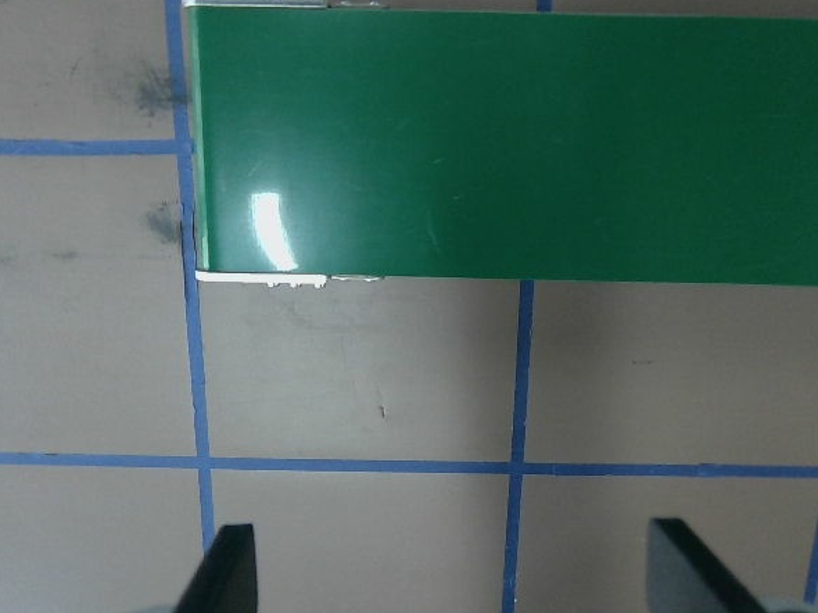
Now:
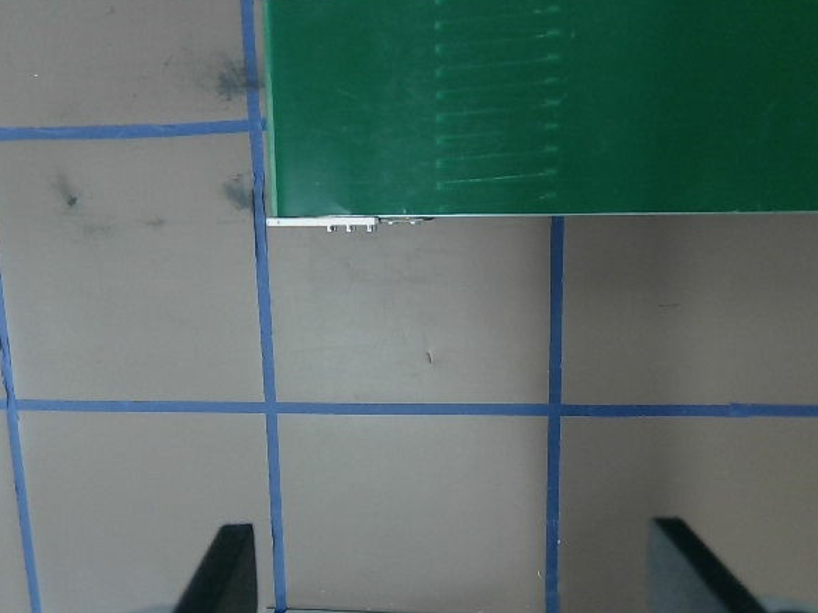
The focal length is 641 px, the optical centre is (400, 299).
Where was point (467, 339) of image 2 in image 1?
[425, 393]
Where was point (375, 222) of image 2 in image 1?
[324, 280]
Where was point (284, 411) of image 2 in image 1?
[220, 466]
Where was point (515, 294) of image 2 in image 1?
[478, 347]
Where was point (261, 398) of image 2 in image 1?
[193, 452]
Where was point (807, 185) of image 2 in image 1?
[806, 257]
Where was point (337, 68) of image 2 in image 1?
[281, 99]
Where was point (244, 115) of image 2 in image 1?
[170, 135]
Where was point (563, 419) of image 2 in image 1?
[525, 478]
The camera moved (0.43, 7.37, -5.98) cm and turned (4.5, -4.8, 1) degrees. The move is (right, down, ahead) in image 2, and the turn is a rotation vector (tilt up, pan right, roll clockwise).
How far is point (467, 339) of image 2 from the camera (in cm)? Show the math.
Same point in image 1: (425, 393)
Lens distortion: small
With the camera's turn undone = (425, 393) rotated by (-4.5, 4.8, -1) degrees = (482, 445)
Parallax in y = 445 − 339 = 106 px
Pixels from centre = 445 − 299 = 146 px
Depth = (focal length × move down − pixels from centre × move ahead) ÷ parallax = (641 × 7.37 − 146 × (-5.98)) ÷ 106 = (4724.17 − (-873.08)) ÷ 106 = 5597.25 ÷ 106 = 52.8 cm
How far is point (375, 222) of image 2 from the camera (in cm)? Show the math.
Same point in image 1: (324, 280)
Lens distortion: small
With the camera's turn undone = (324, 280) rotated by (-4.5, 4.8, -1) degrees = (378, 331)
Parallax in y = 331 − 222 = 109 px
Pixels from centre = 331 − 299 = 32 px
Depth = (focal length × move down − pixels from centre × move ahead) ÷ parallax = (641 × 7.37 − 32 × (-5.98)) ÷ 109 = (4724.17 − (-191.36)) ÷ 109 = 4915.53 ÷ 109 = 45.1 cm
